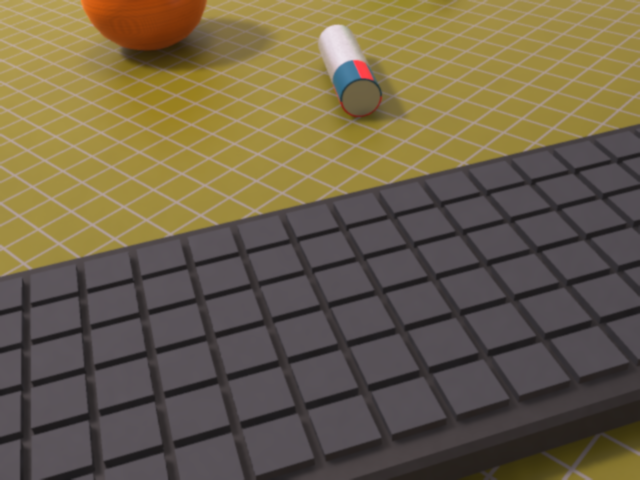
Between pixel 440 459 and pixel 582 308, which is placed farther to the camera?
pixel 582 308

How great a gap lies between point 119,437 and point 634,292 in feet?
0.534

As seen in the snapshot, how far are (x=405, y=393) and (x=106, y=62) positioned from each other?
0.324m

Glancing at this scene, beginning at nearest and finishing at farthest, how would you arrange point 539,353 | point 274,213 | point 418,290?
1. point 539,353
2. point 418,290
3. point 274,213

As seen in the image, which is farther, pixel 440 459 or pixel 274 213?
pixel 274 213

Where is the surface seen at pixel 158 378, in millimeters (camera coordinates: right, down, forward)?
(-49, 42, 235)

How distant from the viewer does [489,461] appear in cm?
21.3

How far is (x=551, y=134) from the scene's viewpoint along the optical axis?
0.357 m

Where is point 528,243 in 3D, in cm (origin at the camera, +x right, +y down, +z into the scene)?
(7.4, 0.1, 27.3)

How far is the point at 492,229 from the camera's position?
27.6cm

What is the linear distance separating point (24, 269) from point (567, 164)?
0.220 meters

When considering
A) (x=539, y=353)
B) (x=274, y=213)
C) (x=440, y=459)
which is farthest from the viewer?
(x=274, y=213)

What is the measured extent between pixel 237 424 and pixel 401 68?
262 millimetres

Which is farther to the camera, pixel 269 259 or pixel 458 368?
pixel 269 259

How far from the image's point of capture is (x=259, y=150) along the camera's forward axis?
366 mm

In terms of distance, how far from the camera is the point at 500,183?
0.299m

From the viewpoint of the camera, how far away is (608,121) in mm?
362

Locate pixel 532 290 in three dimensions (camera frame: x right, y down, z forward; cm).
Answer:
(6.9, 1.6, 25.0)

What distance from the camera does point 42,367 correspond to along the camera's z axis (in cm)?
23.9

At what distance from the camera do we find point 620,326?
9.19 inches

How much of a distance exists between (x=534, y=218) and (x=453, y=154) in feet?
0.259

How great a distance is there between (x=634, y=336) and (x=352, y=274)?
0.297 feet

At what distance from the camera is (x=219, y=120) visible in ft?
1.290
